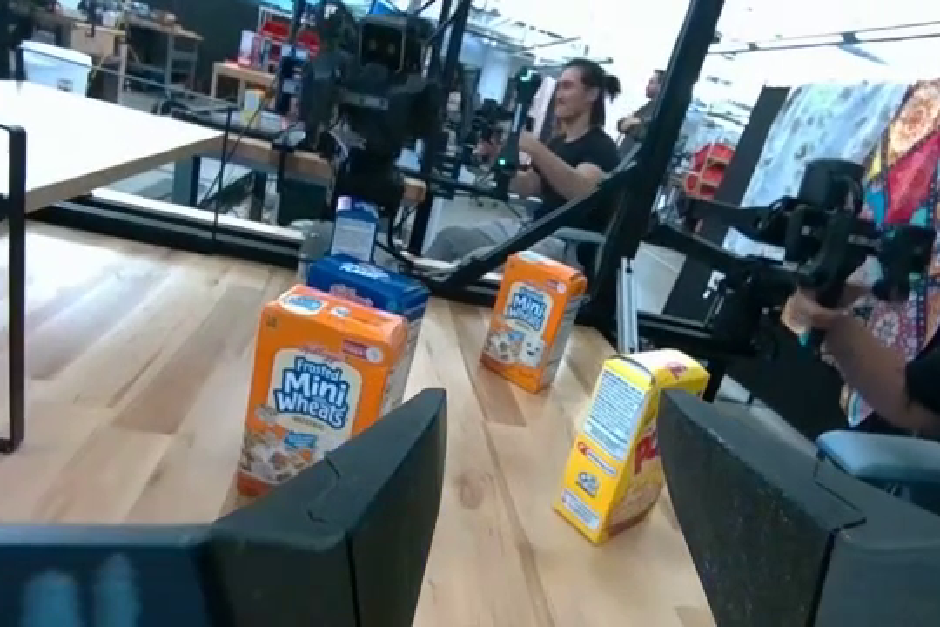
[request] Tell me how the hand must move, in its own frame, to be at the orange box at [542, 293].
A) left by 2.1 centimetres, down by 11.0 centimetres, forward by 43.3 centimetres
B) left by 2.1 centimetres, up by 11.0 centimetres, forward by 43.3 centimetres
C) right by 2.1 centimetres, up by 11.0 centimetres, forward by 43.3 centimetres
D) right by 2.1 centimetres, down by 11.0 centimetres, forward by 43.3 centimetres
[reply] D
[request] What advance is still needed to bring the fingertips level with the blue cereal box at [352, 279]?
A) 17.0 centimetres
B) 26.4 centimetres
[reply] B
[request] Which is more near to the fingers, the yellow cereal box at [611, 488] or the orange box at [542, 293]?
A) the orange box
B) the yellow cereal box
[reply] B
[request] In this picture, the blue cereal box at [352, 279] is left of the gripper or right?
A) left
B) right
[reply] A
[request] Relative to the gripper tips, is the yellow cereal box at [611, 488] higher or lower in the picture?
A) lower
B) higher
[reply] A
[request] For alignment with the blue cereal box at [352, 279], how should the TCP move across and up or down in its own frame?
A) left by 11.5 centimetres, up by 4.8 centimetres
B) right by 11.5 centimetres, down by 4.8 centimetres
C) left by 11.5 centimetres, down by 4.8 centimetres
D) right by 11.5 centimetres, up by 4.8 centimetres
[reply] C
